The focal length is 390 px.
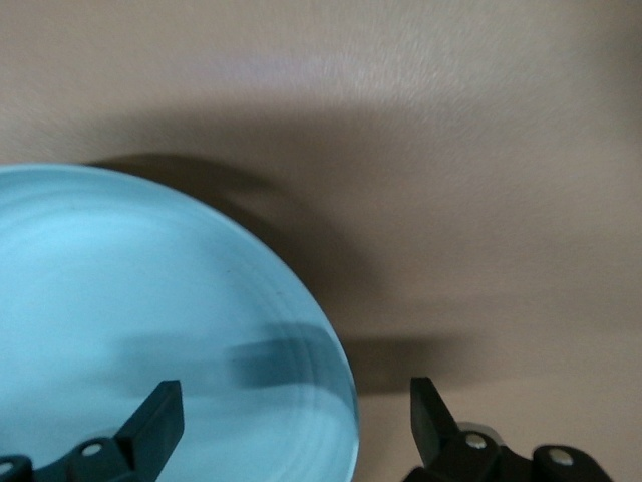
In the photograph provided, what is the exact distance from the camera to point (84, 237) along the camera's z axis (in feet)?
0.506

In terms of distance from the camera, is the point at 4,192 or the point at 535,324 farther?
the point at 535,324

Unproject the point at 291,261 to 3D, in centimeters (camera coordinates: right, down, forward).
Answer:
(-1.3, 0.8, 16.1)

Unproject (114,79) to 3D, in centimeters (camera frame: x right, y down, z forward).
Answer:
(-7.6, -5.9, 14.0)

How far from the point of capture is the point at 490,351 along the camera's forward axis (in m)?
0.169

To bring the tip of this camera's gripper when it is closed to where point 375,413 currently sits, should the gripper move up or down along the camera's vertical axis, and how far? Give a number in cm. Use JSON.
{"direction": "down", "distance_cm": 2.0}

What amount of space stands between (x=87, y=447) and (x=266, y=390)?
81 mm

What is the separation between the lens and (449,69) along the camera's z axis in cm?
13.7

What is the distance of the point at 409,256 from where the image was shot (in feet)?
0.518

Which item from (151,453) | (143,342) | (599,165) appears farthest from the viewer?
(143,342)

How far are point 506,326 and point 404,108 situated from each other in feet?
0.330

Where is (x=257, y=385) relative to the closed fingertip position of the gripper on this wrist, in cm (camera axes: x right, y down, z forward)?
(-1.9, 0.4, 0.9)

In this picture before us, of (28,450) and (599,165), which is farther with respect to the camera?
(28,450)

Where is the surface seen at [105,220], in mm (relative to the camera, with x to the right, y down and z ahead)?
(-85, -9, 151)

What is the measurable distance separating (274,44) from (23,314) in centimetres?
15.3

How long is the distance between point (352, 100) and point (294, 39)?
0.029m

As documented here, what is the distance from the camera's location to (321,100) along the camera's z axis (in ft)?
0.463

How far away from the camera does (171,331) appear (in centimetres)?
16.7

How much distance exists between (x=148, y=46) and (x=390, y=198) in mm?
104

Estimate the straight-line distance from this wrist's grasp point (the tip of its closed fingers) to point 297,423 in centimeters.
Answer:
2.5

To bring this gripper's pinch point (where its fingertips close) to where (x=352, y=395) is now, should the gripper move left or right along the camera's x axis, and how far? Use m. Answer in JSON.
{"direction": "right", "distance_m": 0.023}

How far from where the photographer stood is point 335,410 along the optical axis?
0.546 ft

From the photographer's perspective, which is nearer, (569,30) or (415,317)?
(569,30)

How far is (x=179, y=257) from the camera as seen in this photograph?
0.156 m

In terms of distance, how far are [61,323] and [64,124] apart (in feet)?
0.276

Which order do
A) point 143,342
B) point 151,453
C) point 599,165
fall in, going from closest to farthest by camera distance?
point 151,453 → point 599,165 → point 143,342

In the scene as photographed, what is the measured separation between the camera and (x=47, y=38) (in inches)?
5.39
